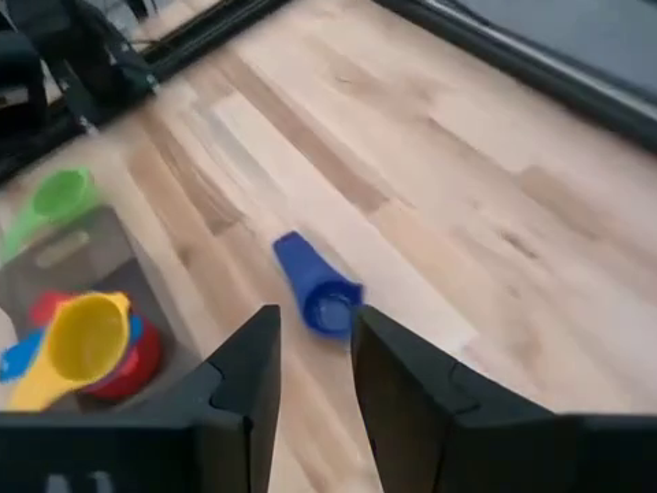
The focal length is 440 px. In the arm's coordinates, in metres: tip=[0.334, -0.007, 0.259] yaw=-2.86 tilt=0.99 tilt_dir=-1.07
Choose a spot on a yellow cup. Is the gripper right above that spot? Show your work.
Yellow cup: at (85, 341)
Where the gripper would land: (404, 472)
Offset right in the image: about -0.249 m
Offset up in the image: about 0.102 m
Image right, in the arm's axes = (cos(yaw), sin(yaw)) = (cos(-2.86), sin(-2.86)) = (-0.961, -0.278)
Image up, in the arm's axes = (-sin(yaw), cos(yaw)) = (0.278, -0.961)
Move = offset right * image right + offset up * image up = -0.249 * (-0.961, -0.278) + 0.102 * (0.278, -0.961) = (0.268, -0.029) m
Goal = tip + move = (0.334, -0.007) + (0.268, -0.029) = (0.602, -0.036) m
Length of the move = sqrt(0.268^2 + (-0.029)^2) = 0.270 m
Lined up (within 0.02 m)? 0.270 >= 0.02, so no
